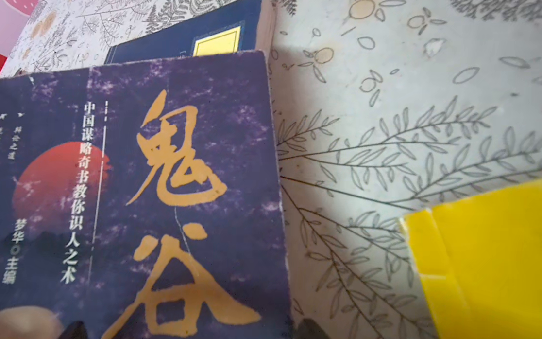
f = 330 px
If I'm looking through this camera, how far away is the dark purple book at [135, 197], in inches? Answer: around 4.5 inches
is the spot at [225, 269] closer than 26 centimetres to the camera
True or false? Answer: true
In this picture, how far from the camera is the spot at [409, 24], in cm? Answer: around 14.5 centimetres
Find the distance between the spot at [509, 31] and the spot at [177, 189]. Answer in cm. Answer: around 12.2 centimetres
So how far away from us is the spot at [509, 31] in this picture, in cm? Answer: around 12.9 centimetres
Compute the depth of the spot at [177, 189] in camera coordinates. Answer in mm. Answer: around 118 millimetres
